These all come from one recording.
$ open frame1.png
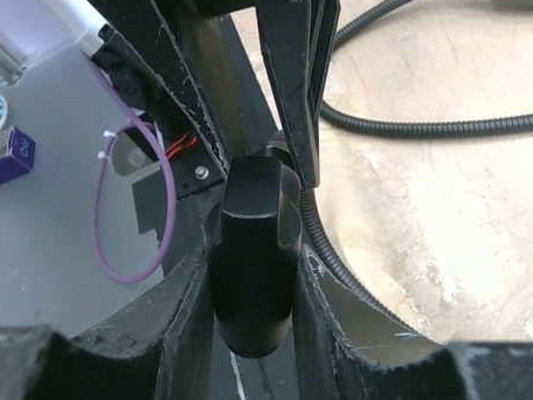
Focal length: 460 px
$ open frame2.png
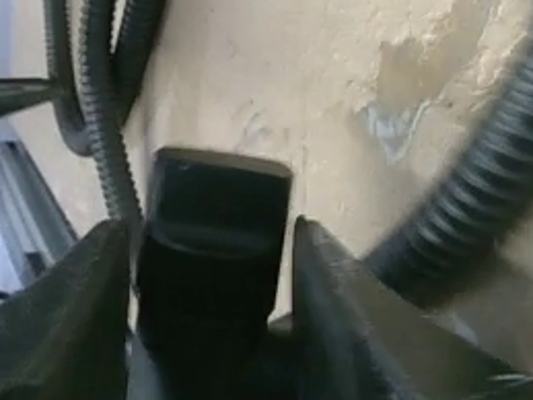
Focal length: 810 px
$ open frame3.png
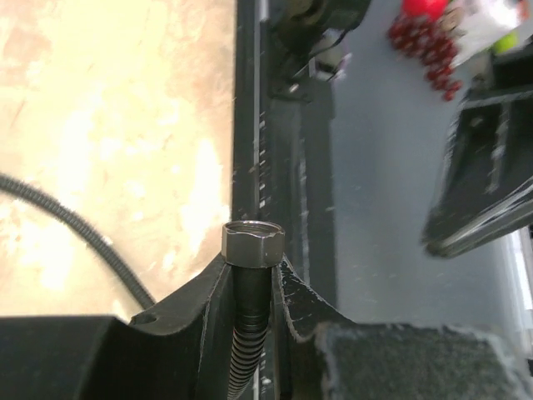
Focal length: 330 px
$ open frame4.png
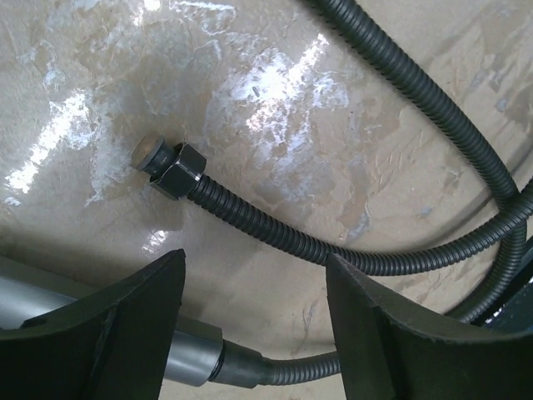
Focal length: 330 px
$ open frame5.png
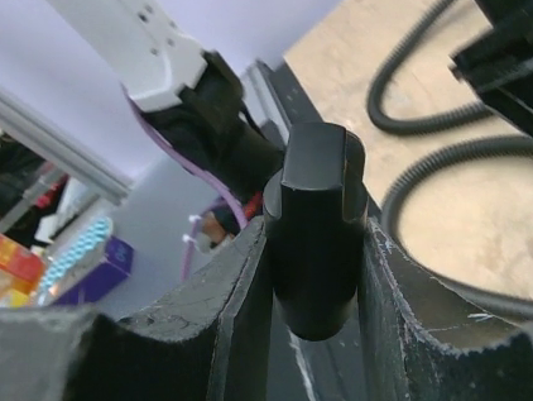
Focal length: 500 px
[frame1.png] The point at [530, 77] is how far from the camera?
Roughly 40.1 centimetres from the viewpoint.

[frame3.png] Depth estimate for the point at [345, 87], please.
Roughly 52.6 centimetres.

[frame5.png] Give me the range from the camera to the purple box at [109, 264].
It's about 60.9 centimetres away.

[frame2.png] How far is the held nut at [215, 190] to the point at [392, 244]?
Estimated: 4.4 centimetres.

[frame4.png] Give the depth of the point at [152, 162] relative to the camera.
Maybe 12.9 centimetres.

